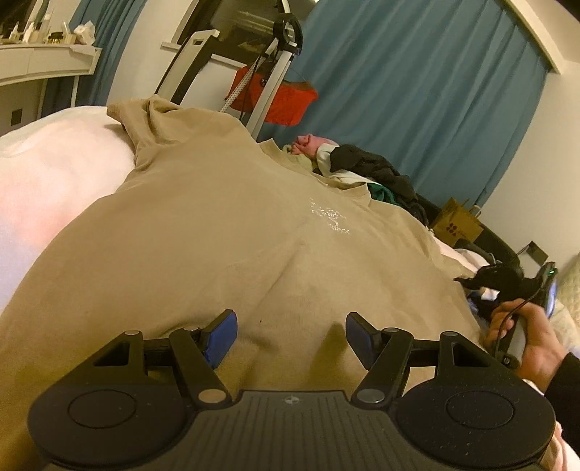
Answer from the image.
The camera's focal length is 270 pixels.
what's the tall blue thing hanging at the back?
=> It's a curtain.
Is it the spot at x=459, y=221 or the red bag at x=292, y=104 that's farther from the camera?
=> That's the spot at x=459, y=221.
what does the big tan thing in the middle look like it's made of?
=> It looks like soft fabric, like a blanket or sheet.
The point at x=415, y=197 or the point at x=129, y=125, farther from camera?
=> Looks like the point at x=415, y=197.
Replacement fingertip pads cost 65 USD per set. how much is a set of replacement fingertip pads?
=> A set costs 65 USD.
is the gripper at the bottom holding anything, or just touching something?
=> not clearly holding anything, maybe touching the cloth
